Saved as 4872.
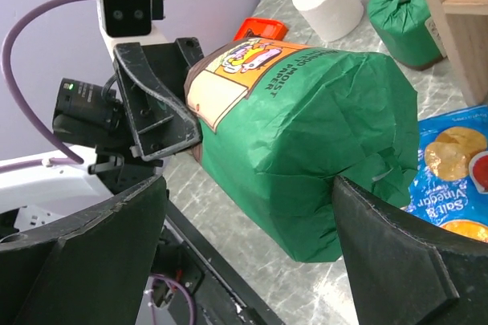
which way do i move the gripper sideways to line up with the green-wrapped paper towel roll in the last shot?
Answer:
right
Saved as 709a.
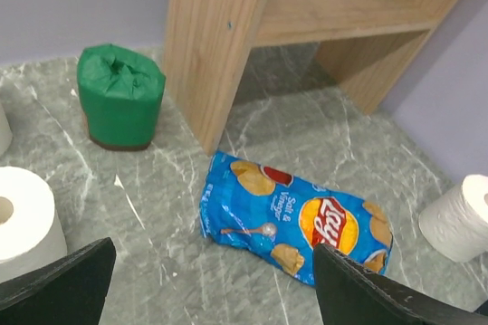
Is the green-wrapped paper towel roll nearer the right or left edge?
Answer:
left
